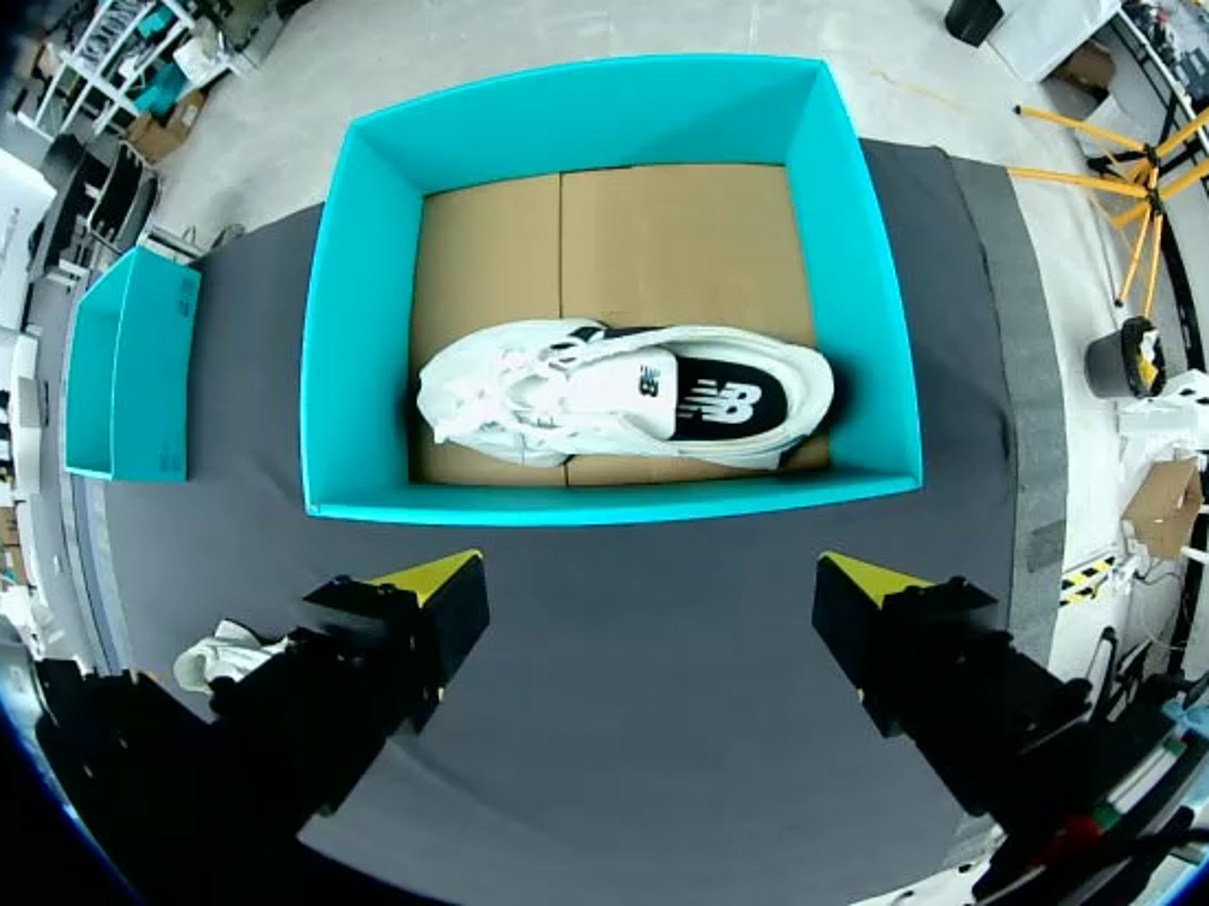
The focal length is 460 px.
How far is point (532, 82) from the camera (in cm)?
26.3
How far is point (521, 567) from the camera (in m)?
0.353
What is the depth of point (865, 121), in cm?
125.1
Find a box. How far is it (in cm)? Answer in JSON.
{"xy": [685, 106], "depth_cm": 30.6}
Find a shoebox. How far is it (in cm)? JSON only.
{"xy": [694, 187], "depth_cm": 38.3}
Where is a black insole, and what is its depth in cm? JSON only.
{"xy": [729, 400], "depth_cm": 31.3}
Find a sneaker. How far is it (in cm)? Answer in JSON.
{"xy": [523, 391], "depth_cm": 28.2}
